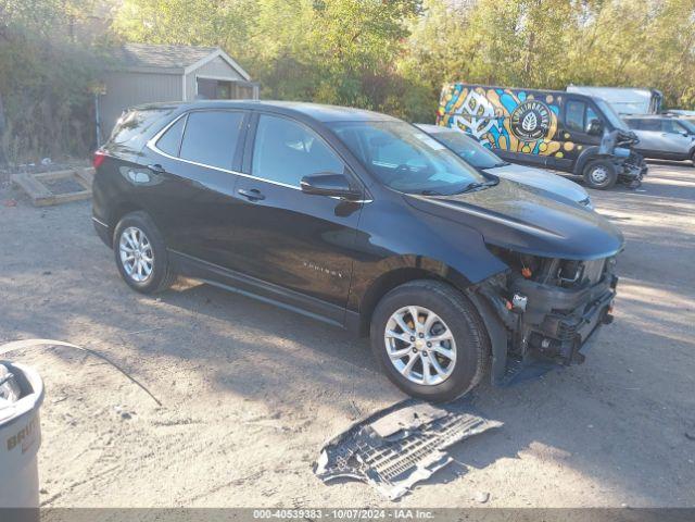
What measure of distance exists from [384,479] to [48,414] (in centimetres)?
202

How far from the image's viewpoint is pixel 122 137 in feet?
18.3

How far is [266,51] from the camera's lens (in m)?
22.3

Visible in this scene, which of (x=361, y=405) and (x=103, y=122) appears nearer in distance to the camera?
(x=361, y=405)

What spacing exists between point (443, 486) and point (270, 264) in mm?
2090

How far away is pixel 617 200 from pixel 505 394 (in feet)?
32.8

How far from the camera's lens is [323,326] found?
494cm

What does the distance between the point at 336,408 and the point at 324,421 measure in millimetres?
176

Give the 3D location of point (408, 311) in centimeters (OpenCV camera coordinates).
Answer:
(40, 33, 375)

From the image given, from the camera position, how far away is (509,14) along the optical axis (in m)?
25.6

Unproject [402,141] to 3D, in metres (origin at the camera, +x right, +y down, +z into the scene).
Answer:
(0.44, -0.96, 4.72)

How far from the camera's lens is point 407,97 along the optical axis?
24.4 metres

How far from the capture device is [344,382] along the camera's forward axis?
159 inches

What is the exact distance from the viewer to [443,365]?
372 cm

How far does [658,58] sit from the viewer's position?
3253 cm

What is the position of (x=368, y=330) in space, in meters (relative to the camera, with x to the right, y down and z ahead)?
(0.15, 0.48, 4.09)

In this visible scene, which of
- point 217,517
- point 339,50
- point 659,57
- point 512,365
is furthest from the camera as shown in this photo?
point 659,57

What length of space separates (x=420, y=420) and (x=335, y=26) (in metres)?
20.8

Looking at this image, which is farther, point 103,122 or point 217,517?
point 103,122

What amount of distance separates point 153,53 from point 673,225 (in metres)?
14.8

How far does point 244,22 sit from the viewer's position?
76.3 ft

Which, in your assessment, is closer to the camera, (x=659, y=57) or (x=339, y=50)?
(x=339, y=50)

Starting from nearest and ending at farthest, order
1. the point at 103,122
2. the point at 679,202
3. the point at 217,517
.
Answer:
the point at 217,517 < the point at 679,202 < the point at 103,122
